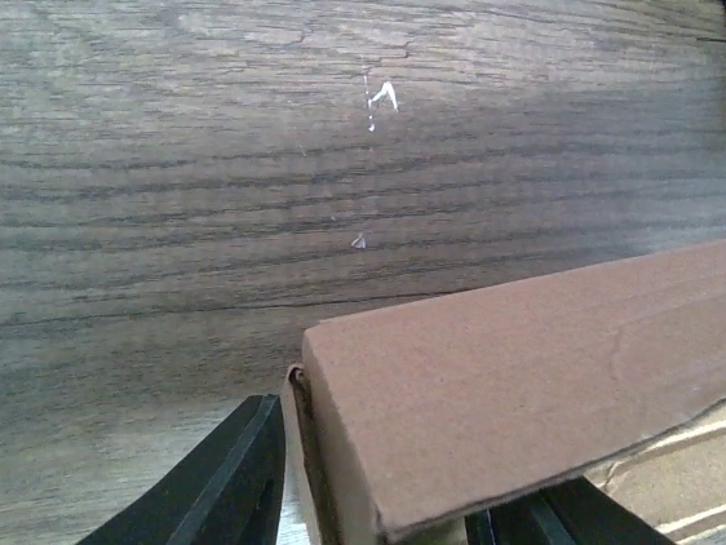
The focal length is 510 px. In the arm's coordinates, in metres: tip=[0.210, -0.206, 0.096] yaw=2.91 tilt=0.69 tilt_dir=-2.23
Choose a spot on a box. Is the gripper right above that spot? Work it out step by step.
Box: pixel (438, 408)
Where the gripper would land: (371, 423)
Gap right in the image ≈ 0.000 m
Gap up in the image ≈ 0.006 m
Image right, in the arm's axes = (cos(yaw), sin(yaw)) = (cos(2.91), sin(2.91)) = (-0.973, 0.230)
Image up, in the arm's axes = (-sin(yaw), cos(yaw)) = (-0.230, -0.973)
Move = gap right × image right + gap up × image up = 0.000 × (-0.973, 0.230) + 0.006 × (-0.230, -0.973) = (-0.001, -0.006) m
Target = tip + move = (0.210, -0.206) + (-0.001, -0.006) = (0.209, -0.212) m
Distance to move = √((-0.001)² + (-0.006)²) = 0.006 m
Lined up (within 0.02 m)? 0.006 < 0.02, so yes
